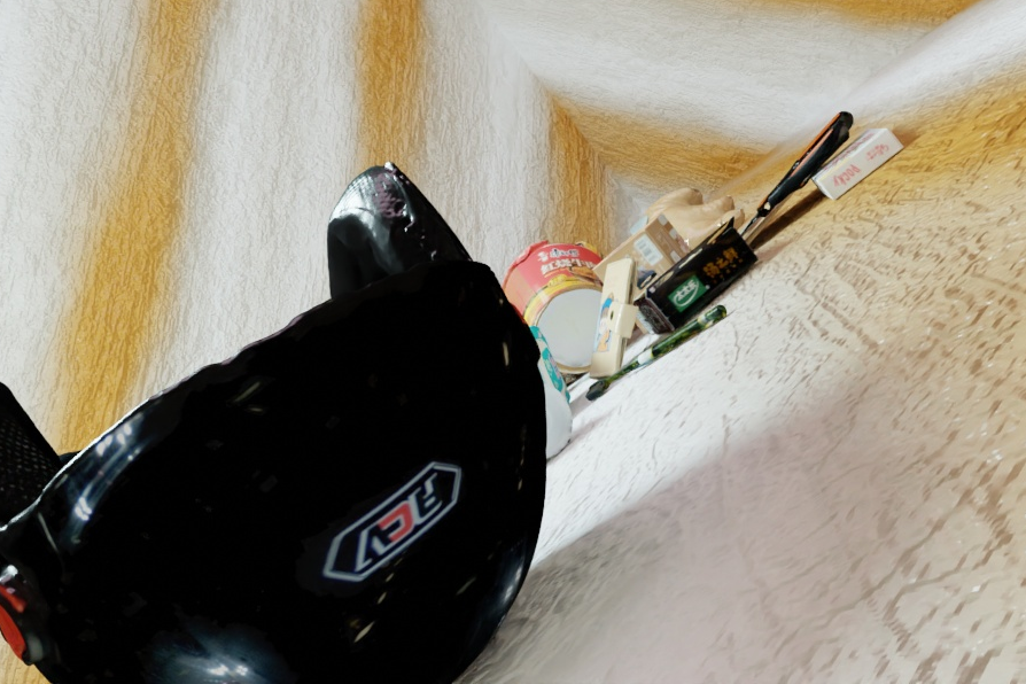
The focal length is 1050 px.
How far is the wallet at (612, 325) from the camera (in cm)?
100.7
